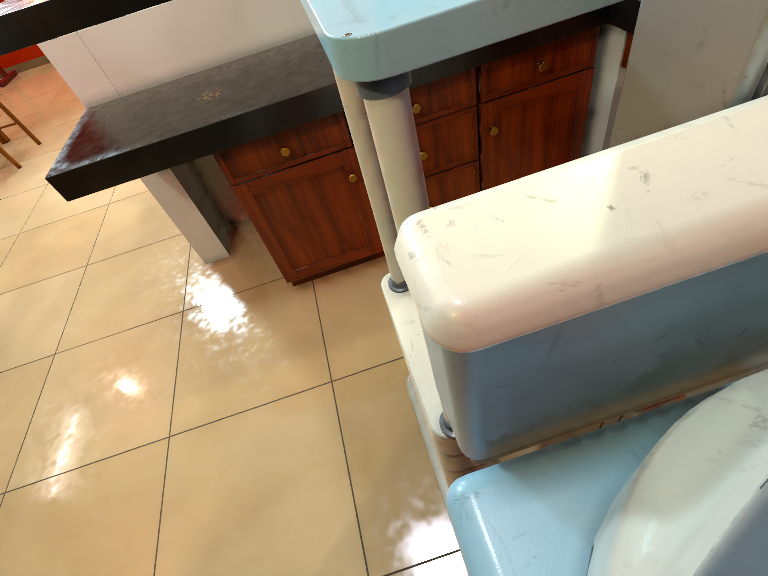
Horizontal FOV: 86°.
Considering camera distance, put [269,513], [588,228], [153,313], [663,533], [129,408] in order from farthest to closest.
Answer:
[153,313] → [129,408] → [269,513] → [588,228] → [663,533]

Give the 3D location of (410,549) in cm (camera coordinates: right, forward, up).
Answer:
(6.8, 105.2, -66.7)

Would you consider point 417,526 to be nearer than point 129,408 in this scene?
Yes

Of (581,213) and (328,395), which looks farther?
(328,395)

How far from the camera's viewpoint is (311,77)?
46.03 inches

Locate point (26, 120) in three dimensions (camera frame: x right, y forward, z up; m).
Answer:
(-3.505, 4.044, 1.642)

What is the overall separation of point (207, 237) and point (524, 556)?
196.9 centimetres

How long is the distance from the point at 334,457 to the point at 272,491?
20.3 cm

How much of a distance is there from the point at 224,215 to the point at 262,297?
0.61 m

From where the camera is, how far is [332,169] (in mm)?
1363

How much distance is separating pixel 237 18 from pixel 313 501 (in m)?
1.52

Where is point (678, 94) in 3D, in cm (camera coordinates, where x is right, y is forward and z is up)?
(12.6, 17.6, 8.3)

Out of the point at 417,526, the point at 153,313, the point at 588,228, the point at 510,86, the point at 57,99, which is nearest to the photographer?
the point at 588,228

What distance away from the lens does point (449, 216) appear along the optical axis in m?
0.13

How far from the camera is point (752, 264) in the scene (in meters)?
0.12

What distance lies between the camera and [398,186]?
0.32 m

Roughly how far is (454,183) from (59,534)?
172.1cm

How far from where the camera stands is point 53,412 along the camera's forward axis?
158.6 cm

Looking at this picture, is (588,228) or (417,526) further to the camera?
(417,526)

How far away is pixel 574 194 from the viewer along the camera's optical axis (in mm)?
123

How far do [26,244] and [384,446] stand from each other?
8.449ft

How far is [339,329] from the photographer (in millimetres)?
1560

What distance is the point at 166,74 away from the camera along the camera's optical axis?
54.98 inches
